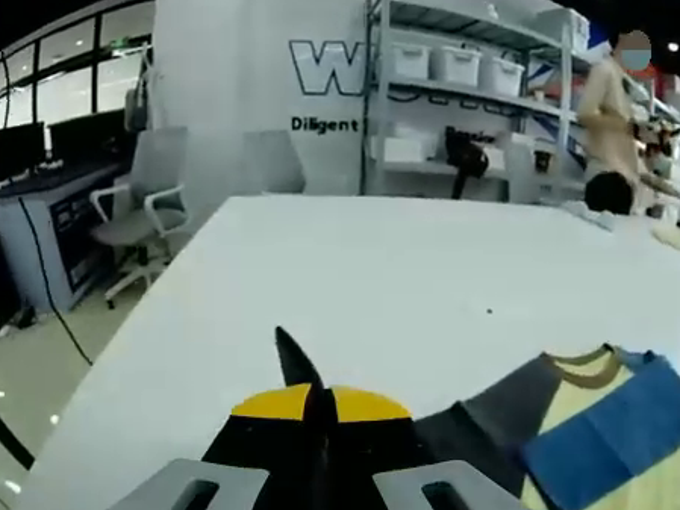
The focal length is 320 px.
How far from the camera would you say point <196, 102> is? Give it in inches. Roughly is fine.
approx. 77 inches
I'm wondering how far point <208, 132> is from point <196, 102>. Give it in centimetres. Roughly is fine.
approx. 25 centimetres
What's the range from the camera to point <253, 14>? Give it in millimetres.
approx. 1894 millimetres
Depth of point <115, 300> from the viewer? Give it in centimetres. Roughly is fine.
approx. 159 centimetres
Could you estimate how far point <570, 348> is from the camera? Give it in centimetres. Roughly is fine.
approx. 32 centimetres
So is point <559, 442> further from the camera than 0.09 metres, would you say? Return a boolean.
true
